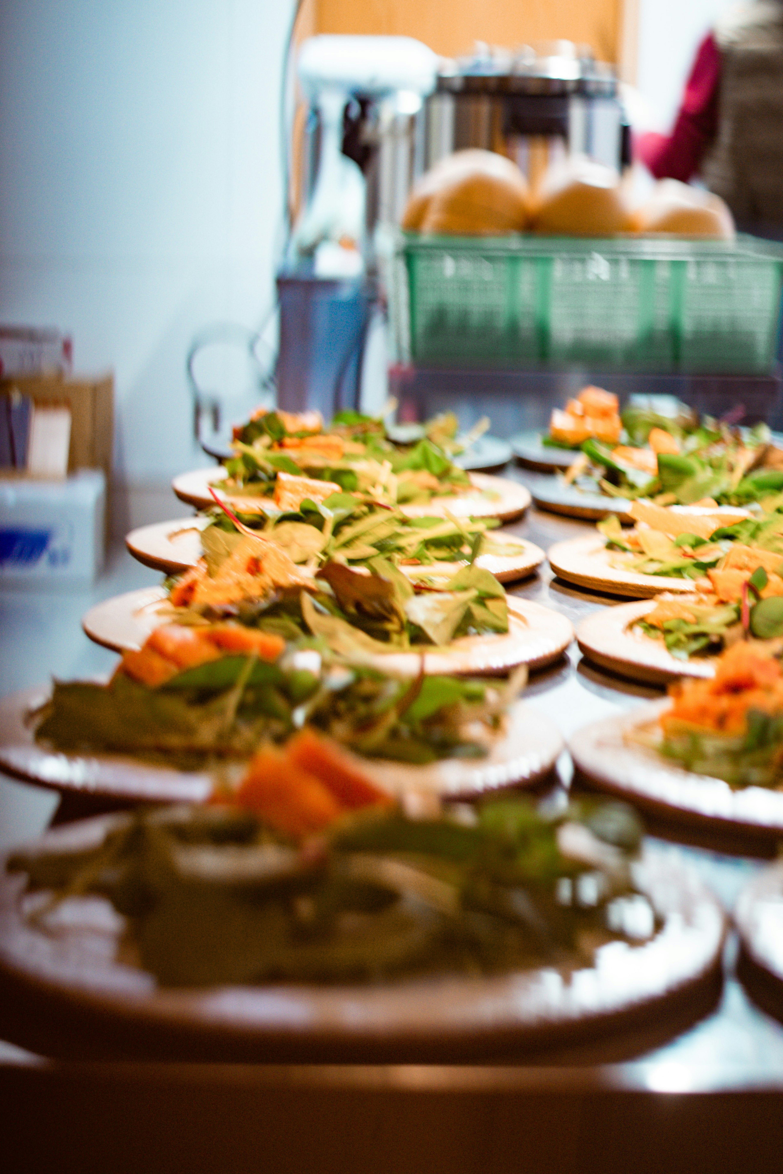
Calculate the distance from the white ceramic plate located at 459,658 to the diced orange vegetable located at 286,795.
[1] 16 inches
[2] 10 inches
Answer: [2]
Report the point-to-point distance between the salad greens pile located at 361,892 and the bread roll located at 468,196.
[1] 43 inches
[2] 23 inches
[3] 82 inches
[4] 12 inches
Answer: [1]
How long is the plate of salad located at 353,642 in actual size?
[1] 15 inches
[2] 10 inches
Answer: [2]
Report the longest visible dimension of the bread roll located at 468,196.
[1] 9 inches
[2] 4 inches
Answer: [2]
